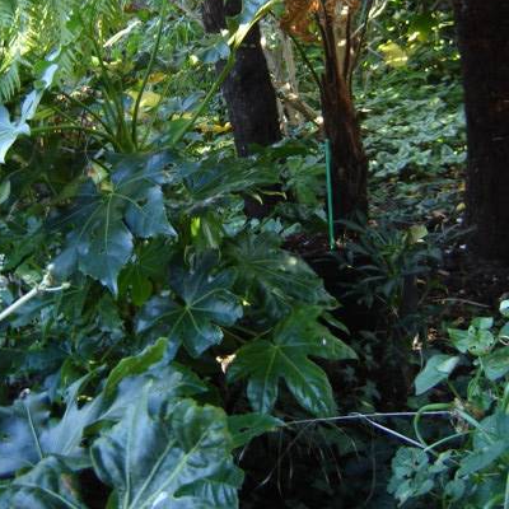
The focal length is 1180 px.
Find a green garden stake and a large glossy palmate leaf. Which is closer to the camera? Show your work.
Green garden stake: at (330, 195), depth ≈ 381.5 cm
Large glossy palmate leaf: at (290, 363), depth ≈ 283.2 cm
Compare the depths: 283.2 < 381.5
Answer: large glossy palmate leaf
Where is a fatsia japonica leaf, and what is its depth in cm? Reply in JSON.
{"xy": [36, 433], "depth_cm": 242.3}
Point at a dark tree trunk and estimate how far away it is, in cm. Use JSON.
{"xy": [243, 74], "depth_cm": 468.4}
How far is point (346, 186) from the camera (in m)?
4.013
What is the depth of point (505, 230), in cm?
398.8
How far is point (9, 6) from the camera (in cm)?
315.0
